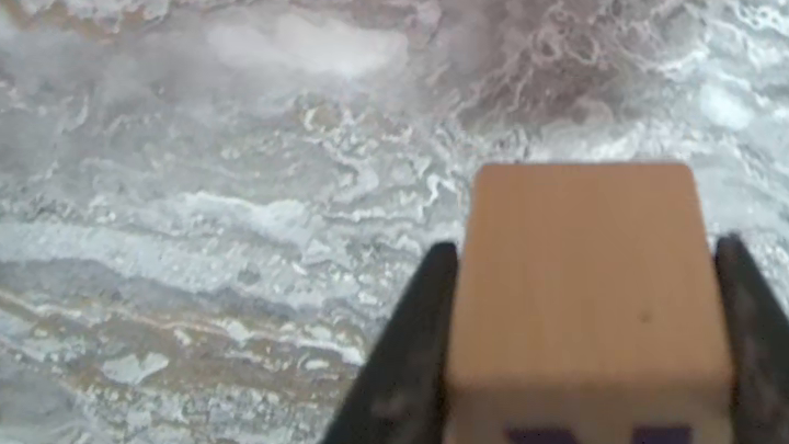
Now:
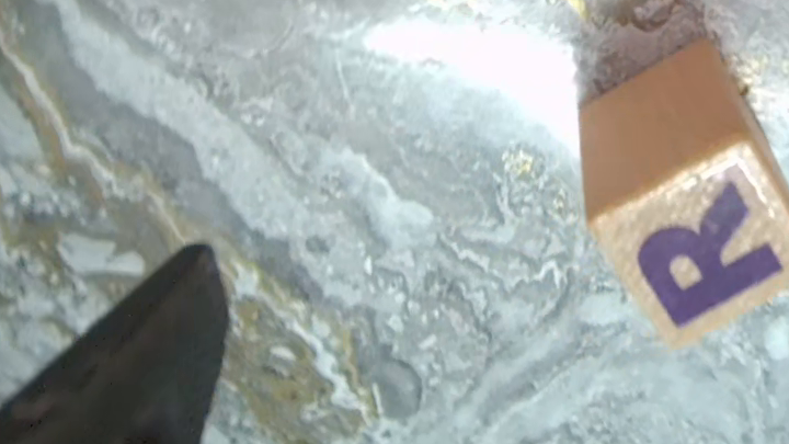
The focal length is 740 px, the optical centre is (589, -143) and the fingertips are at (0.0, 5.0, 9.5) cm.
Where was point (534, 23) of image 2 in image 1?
out of view
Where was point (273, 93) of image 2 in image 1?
[96, 190]
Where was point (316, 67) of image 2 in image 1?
[97, 151]
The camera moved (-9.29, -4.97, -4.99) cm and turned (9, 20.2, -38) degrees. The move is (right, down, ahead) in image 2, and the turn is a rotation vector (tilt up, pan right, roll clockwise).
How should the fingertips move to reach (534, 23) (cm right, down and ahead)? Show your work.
In image 1: out of view, so can't triangulate
Depth by eye ≈ 13.9 cm
Right of the camera ≈ -1.0 cm
Down from the camera ≈ 2.9 cm
Offset = (right, down, depth) − fingertips = (-1.0, 2.9, 13.9) − (0.0, 5.0, 9.5) = (-1.0, -2.1, 4.4) cm
Between the fingers? no
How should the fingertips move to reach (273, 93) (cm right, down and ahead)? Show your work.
In image 1: (96, 190)
Lens distortion: small
Corrected for the turn = (96, 190) rotated by (-9, -20.2, 38) degrees = (-708, -185)
Parallax in x = -708 − 273 = -981 px
Pixels from centre = -708 − 589 = -1297 px
Depth = (focal length × move right − pixels from centre × move ahead) / parallax = (740 × (-9.29) − (-1297) × (-4.99)) / (-981) = (-6874.6 − 6472.03) / (-981) = -13346.63 / (-981) = 13.6 cm
Right of the camera ≈ -5.8 cm
Down from the camera ≈ 4.1 cm
Offset = (right, down, depth) − fingertips = (-5.8, 4.1, 13.6) − (0.0, 5.0, 9.5) = (-5.8, -0.9, 4.1) cm
Between the fingers? no
